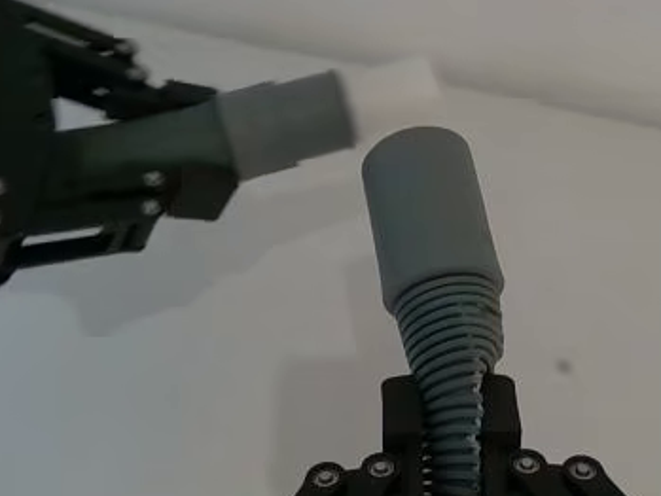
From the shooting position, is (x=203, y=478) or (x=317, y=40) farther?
(x=317, y=40)

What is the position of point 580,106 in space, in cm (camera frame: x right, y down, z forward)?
(14.0, -7.9, 41.2)

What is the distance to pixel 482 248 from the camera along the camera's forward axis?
0.172m

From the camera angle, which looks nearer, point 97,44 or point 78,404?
point 97,44

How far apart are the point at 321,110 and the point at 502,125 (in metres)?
0.219

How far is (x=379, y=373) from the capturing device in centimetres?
30.9

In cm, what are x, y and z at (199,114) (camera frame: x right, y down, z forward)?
(-3.4, -3.5, 20.9)

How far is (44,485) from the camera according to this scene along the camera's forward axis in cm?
28.2

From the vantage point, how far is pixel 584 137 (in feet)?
1.292

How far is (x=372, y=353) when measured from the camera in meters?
0.318

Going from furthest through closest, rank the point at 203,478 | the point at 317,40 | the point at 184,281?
the point at 317,40 → the point at 184,281 → the point at 203,478

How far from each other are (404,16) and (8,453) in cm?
29.3

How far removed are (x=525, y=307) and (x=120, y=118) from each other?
0.636 ft

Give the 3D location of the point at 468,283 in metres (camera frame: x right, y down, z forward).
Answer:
(0.032, 0.008, 0.169)

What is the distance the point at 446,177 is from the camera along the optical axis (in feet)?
0.585

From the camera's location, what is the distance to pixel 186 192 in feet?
0.682

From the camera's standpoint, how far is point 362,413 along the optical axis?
0.293m

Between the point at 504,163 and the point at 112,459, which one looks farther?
the point at 504,163

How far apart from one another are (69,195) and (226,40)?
33.6 centimetres

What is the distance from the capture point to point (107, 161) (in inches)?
7.45

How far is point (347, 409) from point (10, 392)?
13.8 centimetres

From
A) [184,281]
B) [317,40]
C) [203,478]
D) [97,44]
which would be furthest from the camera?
[317,40]

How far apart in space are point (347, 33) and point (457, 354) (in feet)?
1.063
